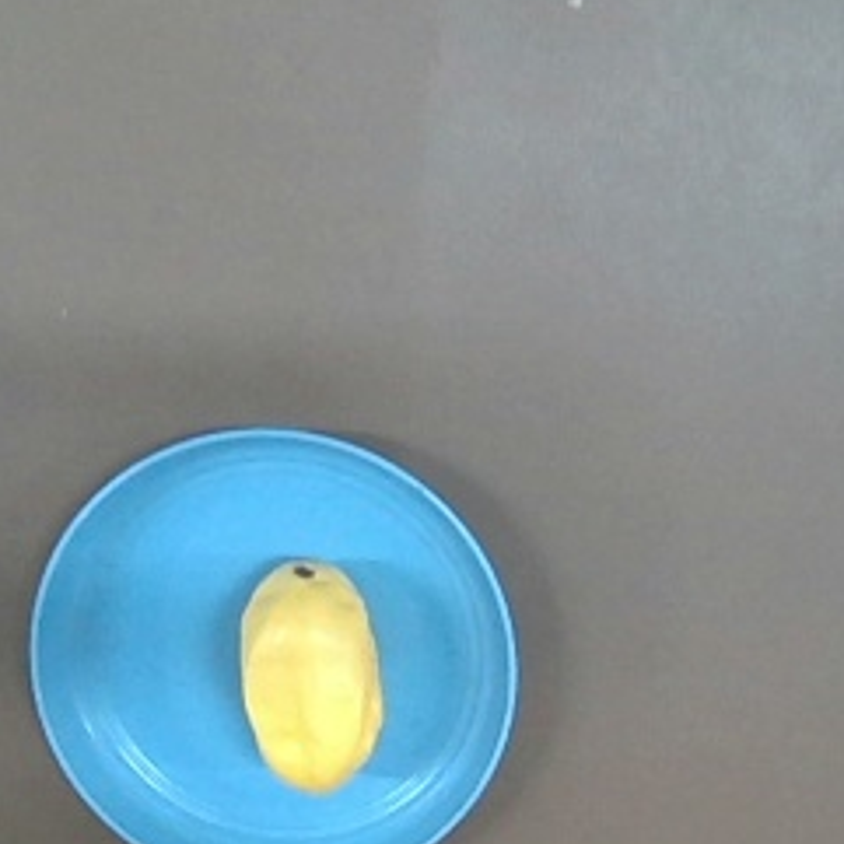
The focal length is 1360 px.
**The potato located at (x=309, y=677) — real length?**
9 cm

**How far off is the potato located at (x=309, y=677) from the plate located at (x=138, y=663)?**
10 cm

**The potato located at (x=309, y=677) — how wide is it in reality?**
5 cm

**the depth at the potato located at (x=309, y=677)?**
50 cm

